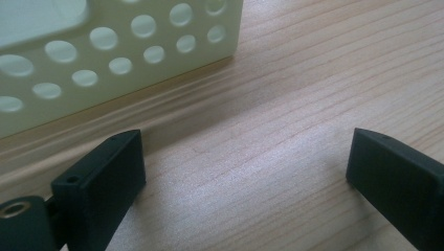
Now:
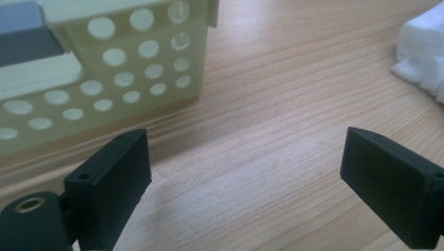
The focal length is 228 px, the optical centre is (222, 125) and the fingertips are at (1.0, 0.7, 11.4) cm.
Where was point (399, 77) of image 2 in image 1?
out of view
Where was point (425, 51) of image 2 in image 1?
out of view
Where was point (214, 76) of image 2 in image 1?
[251, 33]
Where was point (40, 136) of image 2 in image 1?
[51, 108]
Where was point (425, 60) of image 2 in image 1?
out of view
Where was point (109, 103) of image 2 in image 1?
[127, 62]
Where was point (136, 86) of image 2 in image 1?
[159, 38]
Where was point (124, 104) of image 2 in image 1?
[145, 64]
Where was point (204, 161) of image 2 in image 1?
[247, 133]
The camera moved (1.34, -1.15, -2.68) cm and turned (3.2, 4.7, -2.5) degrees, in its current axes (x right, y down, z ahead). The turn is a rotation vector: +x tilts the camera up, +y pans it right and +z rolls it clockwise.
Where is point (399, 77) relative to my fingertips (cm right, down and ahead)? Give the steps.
In image 1: out of view, so can't triangulate
Depth ≈ 18.7 cm
Right of the camera ≈ 14.7 cm
Down from the camera ≈ -4.0 cm
Offset = (right, down, depth) - fingertips = (14.7, -4.0, 18.7) - (1.0, 0.7, 11.4) = (13.7, -4.7, 7.3) cm
Would the fingertips close on that exact spot? no
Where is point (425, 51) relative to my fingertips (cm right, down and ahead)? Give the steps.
In image 1: out of view, so can't triangulate
Depth ≈ 17.0 cm
Right of the camera ≈ 15.3 cm
Down from the camera ≈ -5.6 cm
Offset = (right, down, depth) - fingertips = (15.3, -5.6, 17.0) - (1.0, 0.7, 11.4) = (14.3, -6.3, 5.6) cm
Would the fingertips close on that exact spot? no
